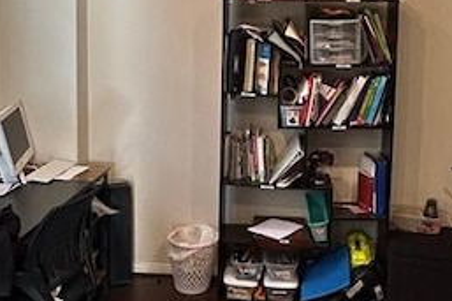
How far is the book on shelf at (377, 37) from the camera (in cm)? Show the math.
Edges: (371, 9), (384, 64)
Real size ≈ 31.0 cm
Size in pixels = sqrt((384 - 371)^2 + (64 - 9)^2) = 57 px
Focal length ≈ 580 px
Distance = focal length * real size / size in pixels = 580 * 31.0 / 57 = 315.4 cm
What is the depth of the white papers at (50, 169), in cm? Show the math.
Edges: (24, 178), (76, 164)
Real size ≈ 30.5 cm
Size in pixels = sqrt((76 - 24)^2 + (178 - 164)^2) = 54 px
Distance = focal length * real size / size in pixels = 580 * 30.5 / 54 = 327.6 cm
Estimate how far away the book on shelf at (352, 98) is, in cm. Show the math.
Edges: (364, 75), (336, 128)
Real size ≈ 32.8 cm
Size in pixels = sqrt((364 - 336)^2 + (128 - 75)^2) = 60 px
Distance = focal length * real size / size in pixels = 580 * 32.8 / 60 = 317.1 cm
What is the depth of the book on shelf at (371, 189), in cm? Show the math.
Edges: (375, 154), (371, 216)
Real size ≈ 35.5 cm
Size in pixels = sqrt((375 - 371)^2 + (216 - 154)^2) = 62 px
Distance = focal length * real size / size in pixels = 580 * 35.5 / 62 = 332.1 cm
